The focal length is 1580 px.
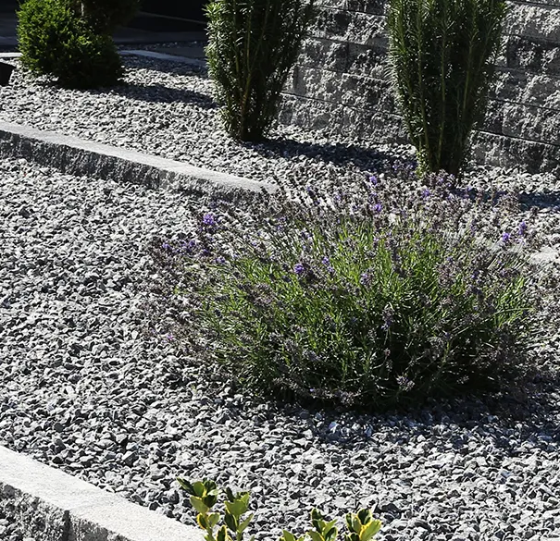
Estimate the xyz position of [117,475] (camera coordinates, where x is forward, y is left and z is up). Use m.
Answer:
(3.86, 0.39, -0.50)

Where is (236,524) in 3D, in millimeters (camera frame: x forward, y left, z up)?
(2532, 69, -405)

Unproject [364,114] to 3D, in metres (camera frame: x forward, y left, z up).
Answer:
(8.17, -0.43, 0.81)

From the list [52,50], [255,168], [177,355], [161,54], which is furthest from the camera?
[161,54]

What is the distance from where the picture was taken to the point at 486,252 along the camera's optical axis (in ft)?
15.5

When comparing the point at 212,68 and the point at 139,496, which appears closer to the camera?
the point at 139,496

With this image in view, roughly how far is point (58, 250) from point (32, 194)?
104 cm

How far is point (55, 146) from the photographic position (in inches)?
297

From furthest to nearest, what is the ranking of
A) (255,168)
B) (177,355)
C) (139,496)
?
(255,168) > (177,355) > (139,496)

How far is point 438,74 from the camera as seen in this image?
22.8 feet

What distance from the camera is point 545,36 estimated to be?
24.0 feet

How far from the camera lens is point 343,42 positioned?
831cm

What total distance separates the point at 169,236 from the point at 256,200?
0.65m

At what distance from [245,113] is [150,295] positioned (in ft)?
9.41

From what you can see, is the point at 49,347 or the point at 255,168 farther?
the point at 255,168

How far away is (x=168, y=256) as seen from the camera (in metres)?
4.92

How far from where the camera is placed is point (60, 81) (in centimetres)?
951

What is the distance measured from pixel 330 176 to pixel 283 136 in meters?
1.57

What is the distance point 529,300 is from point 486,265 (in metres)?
0.18

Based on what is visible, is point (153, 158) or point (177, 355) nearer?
point (177, 355)

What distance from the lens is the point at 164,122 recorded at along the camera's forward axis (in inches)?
332

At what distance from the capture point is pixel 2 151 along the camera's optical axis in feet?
25.7

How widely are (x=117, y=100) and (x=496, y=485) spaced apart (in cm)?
560
